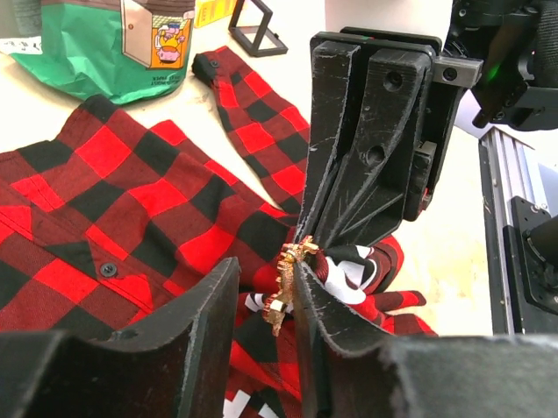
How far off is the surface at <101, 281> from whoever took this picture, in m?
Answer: 0.275 m
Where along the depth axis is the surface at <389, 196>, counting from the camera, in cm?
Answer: 18.5 cm
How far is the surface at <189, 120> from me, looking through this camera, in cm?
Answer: 41.9 cm
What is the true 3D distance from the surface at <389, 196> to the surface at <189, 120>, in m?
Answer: 0.306 m
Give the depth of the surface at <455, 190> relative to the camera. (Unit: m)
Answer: 0.525 m
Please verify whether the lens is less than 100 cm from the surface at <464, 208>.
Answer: Yes
